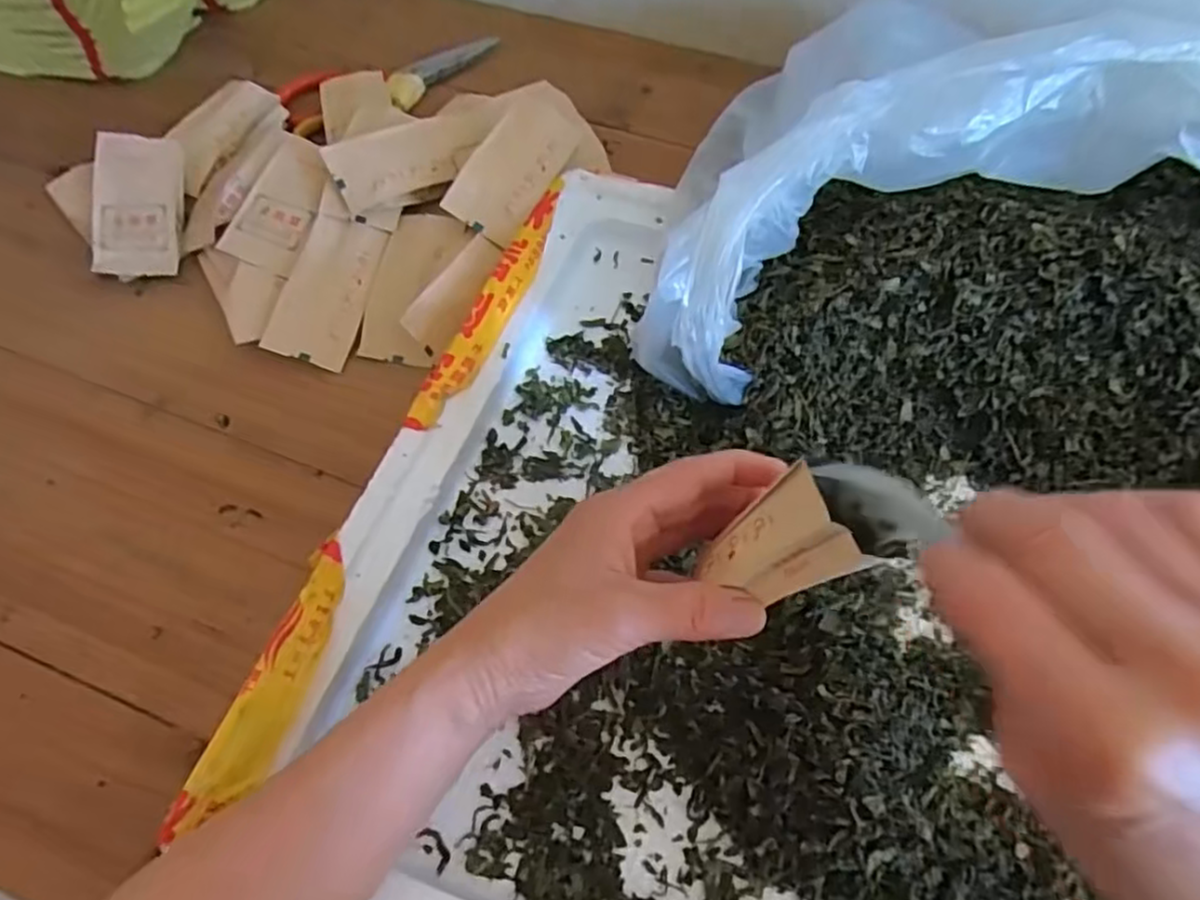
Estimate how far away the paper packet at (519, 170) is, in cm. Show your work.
Endpoints: (554, 104), (467, 224)
Actual size ≈ 10.1 cm
Size in pixels = √((554 − 467)² + (224 − 104)²) = 148 px
Focal length ≈ 700 px
Distance = focal length × actual size ÷ size in pixels = 700 × 10.1 ÷ 148 = 47.8 cm
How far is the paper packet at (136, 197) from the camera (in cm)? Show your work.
Endpoints: (136, 134), (129, 280)
Actual size ≈ 10.4 cm
Size in pixels = √((136 − 129)² + (280 − 134)²) = 146 px
Distance = focal length × actual size ÷ size in pixels = 700 × 10.4 ÷ 146 = 49.9 cm
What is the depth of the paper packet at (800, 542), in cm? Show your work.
Endpoints: (698, 579), (817, 485)
Actual size ≈ 5.7 cm
Size in pixels = √((817 − 698)² + (579 − 485)²) = 152 px
Distance = focal length × actual size ÷ size in pixels = 700 × 5.7 ÷ 152 = 26.2 cm
